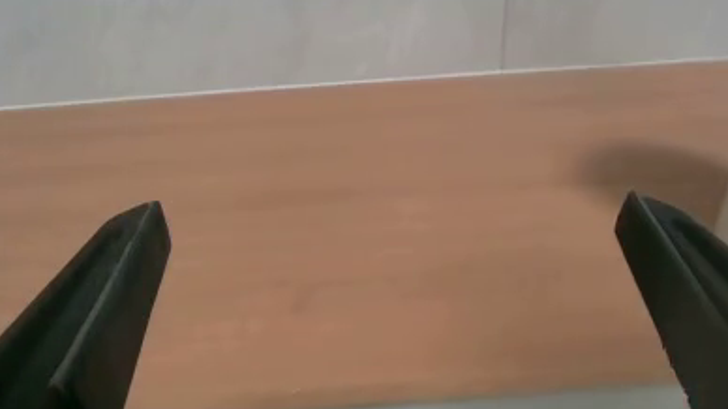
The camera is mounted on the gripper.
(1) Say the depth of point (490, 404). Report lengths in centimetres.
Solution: 39.7 centimetres
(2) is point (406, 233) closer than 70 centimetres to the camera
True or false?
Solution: true
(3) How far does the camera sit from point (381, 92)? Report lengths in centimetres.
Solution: 85.3 centimetres
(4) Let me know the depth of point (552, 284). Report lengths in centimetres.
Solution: 45.2 centimetres
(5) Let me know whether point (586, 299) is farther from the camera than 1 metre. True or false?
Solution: false
